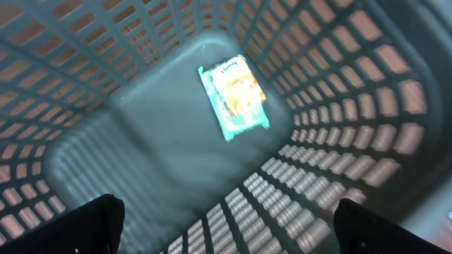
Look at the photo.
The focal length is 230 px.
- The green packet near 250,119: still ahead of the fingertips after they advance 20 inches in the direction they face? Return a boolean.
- False
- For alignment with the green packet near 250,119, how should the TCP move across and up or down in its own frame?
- 1.4 inches to the right; 2.7 inches down
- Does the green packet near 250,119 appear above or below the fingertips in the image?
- Above
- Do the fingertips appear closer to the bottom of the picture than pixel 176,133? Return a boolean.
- True
